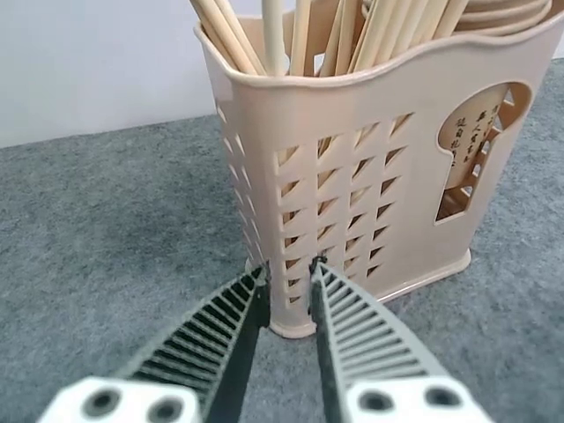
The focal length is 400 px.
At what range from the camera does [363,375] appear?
3.22 inches

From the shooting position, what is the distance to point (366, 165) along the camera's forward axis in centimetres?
16.2

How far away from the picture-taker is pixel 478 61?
14.8 centimetres

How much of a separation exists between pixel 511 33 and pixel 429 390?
0.442 feet

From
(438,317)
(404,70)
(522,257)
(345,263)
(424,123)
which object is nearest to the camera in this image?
(404,70)

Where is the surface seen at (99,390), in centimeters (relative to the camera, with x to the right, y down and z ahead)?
(-3.4, 3.3, 7.4)

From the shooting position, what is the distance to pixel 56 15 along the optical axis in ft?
1.112

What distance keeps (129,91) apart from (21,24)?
0.329 feet

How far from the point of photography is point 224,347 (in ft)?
0.313

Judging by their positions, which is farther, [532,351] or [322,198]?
[532,351]

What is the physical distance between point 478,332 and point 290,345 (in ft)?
0.348

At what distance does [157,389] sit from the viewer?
0.075 metres

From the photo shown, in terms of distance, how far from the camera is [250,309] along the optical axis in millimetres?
113

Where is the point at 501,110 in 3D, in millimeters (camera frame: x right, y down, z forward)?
(100, -45, 182)

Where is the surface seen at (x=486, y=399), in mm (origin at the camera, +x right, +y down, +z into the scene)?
(101, 93, 197)

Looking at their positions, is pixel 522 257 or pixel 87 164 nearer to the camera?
pixel 522 257

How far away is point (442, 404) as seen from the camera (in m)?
0.073

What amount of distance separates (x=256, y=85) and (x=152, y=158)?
27.3cm

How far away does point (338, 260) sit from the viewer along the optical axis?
7.79 inches

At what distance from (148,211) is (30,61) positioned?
0.605 feet

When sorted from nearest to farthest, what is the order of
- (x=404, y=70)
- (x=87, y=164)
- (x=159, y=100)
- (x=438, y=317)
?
(x=404, y=70), (x=438, y=317), (x=87, y=164), (x=159, y=100)

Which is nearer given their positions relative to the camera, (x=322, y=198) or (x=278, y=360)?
(x=322, y=198)

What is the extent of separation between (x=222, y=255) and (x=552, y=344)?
20.3cm
